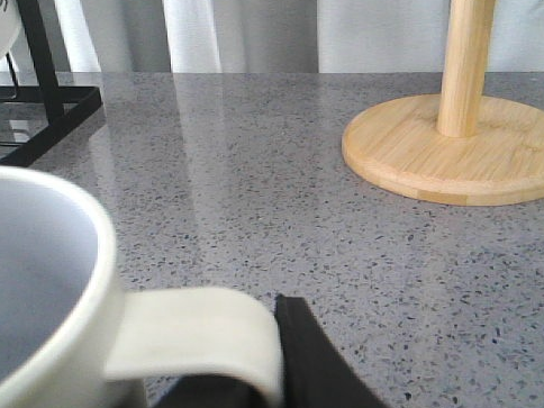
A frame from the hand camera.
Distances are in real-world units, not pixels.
how far between the spot at (56, 119) and the spot at (325, 215)
A rough figure will do.
Answer:
roughly 8 in
How far is the spot at (129, 35) from where the picture was taken? A rough figure will do.
Answer:
Approximately 20 in.
Please identify which of the spot at (68, 270) and the spot at (56, 119) is nearest the camera.
Answer:
Closer: the spot at (68, 270)
